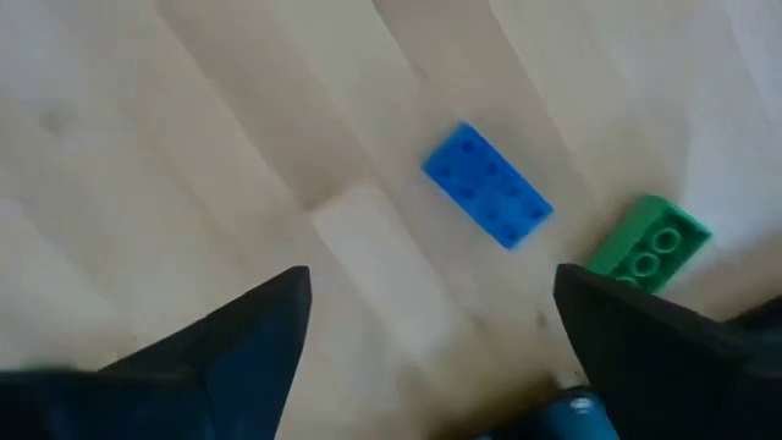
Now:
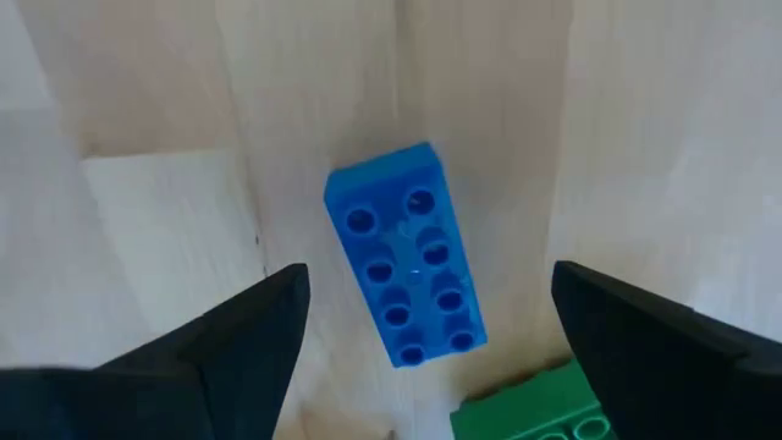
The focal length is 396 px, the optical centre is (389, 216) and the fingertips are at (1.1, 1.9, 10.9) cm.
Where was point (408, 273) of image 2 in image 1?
[483, 188]
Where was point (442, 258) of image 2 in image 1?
[495, 169]
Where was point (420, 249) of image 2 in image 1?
[481, 170]
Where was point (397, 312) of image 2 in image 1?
[488, 209]
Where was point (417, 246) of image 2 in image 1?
[478, 170]
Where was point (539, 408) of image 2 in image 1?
[626, 238]
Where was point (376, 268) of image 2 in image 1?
[464, 191]
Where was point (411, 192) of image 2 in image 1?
[462, 145]
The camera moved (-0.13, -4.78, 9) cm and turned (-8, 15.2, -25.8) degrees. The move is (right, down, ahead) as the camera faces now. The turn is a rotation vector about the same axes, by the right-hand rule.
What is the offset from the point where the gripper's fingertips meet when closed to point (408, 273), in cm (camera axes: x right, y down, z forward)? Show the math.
In image 1: (483, 188)
Lens distortion: small
With the camera's turn undone = (483, 188) rotated by (8, -15.2, 25.8) degrees = (395, 155)
Disparity in y = 155 - 273 = -118 px
Pixels from centre = 155 - 216 = -61 px
Depth = (focal length * move down - pixels from centre * move ahead) / disparity = (396 * (-4.78) - (-61) * 9) / (-118) = (-1892.88 - (-549)) / (-118) = -1343.88 / (-118) = 11.4 cm
Right of the camera = (x - centre x) * depth / focal length = (408 - 389) * 11.4 / 396 = 0.5 cm
Down from the camera = (y - centre y) * depth / focal length = (273 - 216) * 11.4 / 396 = 1.6 cm
From the fingertips = (right, down, depth) - fingertips = (0.5, 1.6, 11.4) - (1.1, 1.9, 10.9) = (-0.6, -0.3, 0.5) cm
Between the fingers? maybe
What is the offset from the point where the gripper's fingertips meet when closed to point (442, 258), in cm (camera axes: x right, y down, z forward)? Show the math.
In image 1: (495, 169)
Lens distortion: small
With the camera's turn undone = (495, 169) rotated by (8, -15.2, 25.8) degrees = (413, 144)
Disparity in y = 144 - 258 = -114 px
Pixels from centre = 144 - 216 = -72 px
Depth = (focal length * move down - pixels from centre * move ahead) / disparity = (396 * (-4.78) - (-72) * 9) / (-114) = (-1892.88 - (-648)) / (-114) = -1244.88 / (-114) = 10.9 cm
Right of the camera = (x - centre x) * depth / focal length = (442 - 389) * 10.9 / 396 = 1.5 cm
Down from the camera = (y - centre y) * depth / focal length = (258 - 216) * 10.9 / 396 = 1.2 cm
From the fingertips = (right, down, depth) - fingertips = (1.5, 1.2, 10.9) - (1.1, 1.9, 10.9) = (0.4, -0.7, 0.0) cm
Between the fingers? yes
